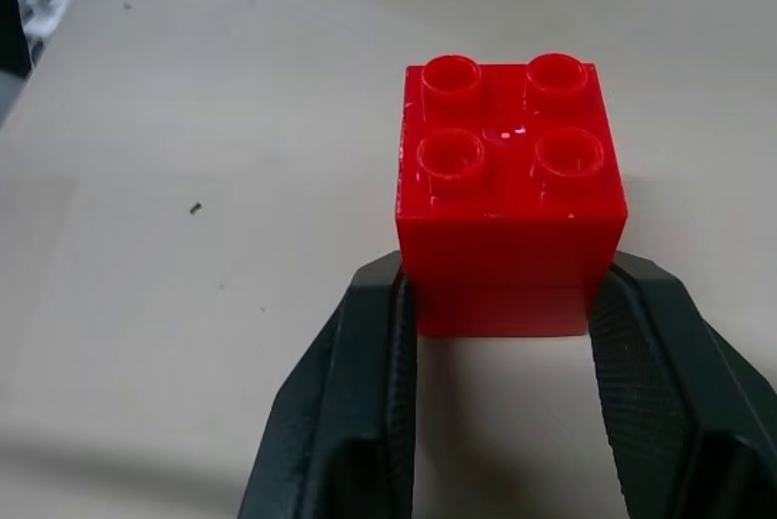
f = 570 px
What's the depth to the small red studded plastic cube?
The distance between the lens and the small red studded plastic cube is 7.2 centimeters.
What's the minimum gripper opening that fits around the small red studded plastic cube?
To grasp the small red studded plastic cube, the gripper must open about 2.9 centimeters.
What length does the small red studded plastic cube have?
Based on the photo, the length of the small red studded plastic cube is estimated at 4.4 centimeters.
